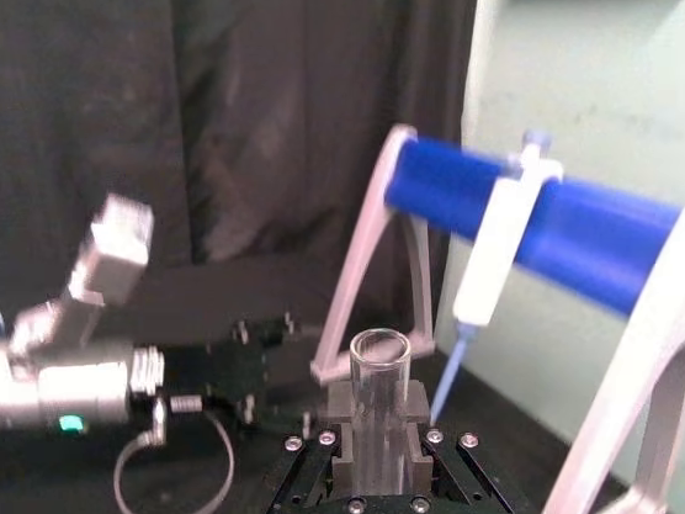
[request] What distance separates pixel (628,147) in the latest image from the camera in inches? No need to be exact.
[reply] 26 inches
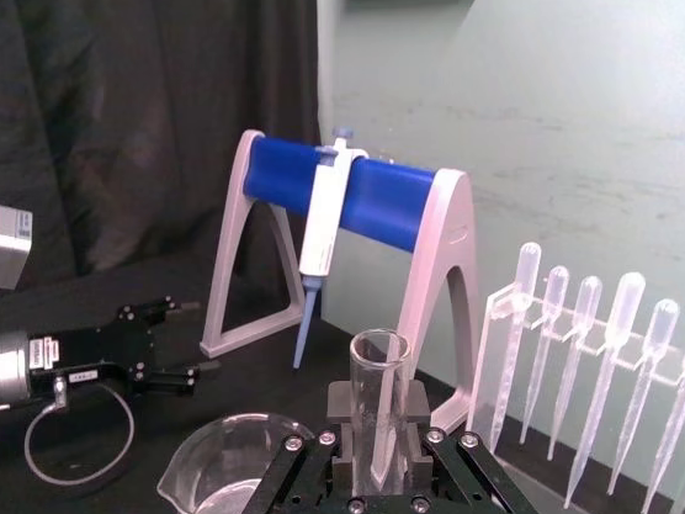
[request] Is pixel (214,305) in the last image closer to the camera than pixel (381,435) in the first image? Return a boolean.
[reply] false
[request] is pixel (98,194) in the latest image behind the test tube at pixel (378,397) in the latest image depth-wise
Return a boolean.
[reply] true
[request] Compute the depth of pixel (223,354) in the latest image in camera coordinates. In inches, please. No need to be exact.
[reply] 24 inches
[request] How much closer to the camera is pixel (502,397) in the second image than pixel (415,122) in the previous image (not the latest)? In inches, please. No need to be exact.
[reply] 16 inches
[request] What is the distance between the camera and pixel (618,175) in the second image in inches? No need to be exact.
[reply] 26 inches
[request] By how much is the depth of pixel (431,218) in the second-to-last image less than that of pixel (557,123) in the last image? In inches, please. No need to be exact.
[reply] 10 inches
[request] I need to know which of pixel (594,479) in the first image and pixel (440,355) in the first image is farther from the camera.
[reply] pixel (440,355) in the first image
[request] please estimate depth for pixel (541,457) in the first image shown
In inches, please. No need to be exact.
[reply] 18 inches
